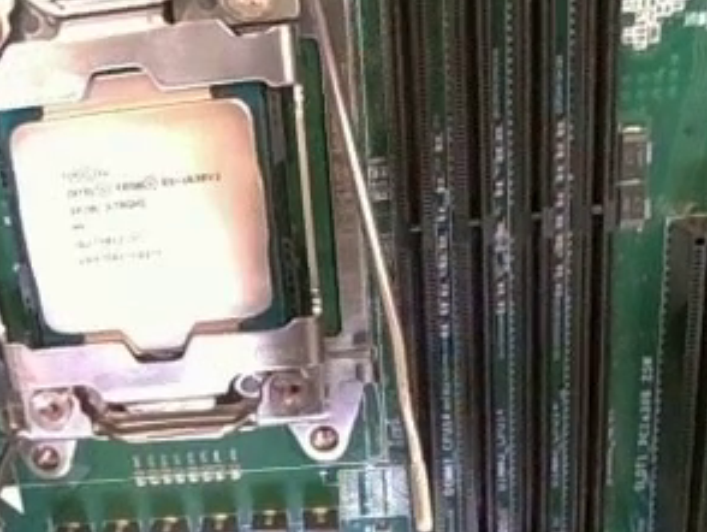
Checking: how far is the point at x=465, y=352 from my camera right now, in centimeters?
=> 17.6 centimeters or so.
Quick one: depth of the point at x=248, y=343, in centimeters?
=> It's 17.0 centimeters away.
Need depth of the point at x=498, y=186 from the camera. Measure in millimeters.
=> Its depth is about 169 millimeters.
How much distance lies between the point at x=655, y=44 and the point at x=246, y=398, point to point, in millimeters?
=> My estimate is 92 millimeters.
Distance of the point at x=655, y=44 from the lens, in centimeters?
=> Maybe 16.8 centimeters.
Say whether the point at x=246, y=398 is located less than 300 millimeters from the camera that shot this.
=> Yes.
